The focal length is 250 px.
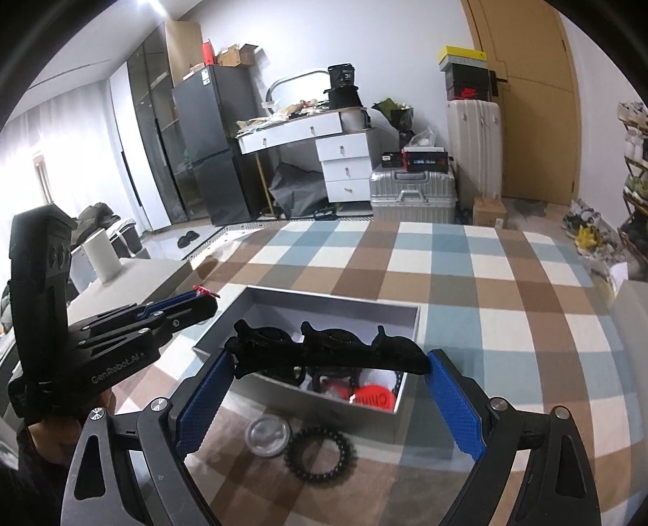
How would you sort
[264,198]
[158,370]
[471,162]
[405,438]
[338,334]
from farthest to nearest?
[264,198] → [471,162] → [158,370] → [405,438] → [338,334]

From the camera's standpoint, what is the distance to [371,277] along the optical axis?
0.349 m

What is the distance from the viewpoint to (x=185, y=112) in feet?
5.256

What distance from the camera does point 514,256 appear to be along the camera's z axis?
32.1cm

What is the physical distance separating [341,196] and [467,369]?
5.257 feet

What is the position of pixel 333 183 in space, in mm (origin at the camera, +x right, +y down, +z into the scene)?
(60, -547, 1659)

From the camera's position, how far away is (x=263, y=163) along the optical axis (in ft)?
6.303

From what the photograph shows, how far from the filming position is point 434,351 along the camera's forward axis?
9.9 cm

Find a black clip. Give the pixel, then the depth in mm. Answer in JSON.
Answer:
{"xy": [327, 353], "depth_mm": 105}

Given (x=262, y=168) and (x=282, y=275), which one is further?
(x=262, y=168)

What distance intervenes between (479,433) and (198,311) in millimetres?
179

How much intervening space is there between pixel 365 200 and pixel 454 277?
1.409 m

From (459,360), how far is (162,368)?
1.160 ft

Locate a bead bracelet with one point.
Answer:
[321, 455]

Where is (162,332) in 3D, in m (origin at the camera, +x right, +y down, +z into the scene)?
(-0.099, 0.040, 0.126)

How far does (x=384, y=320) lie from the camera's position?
0.216 meters

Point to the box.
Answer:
(409, 324)

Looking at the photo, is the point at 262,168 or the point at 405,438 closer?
the point at 405,438

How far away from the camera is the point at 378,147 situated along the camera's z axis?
1.615 m

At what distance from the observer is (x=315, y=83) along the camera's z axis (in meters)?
1.605
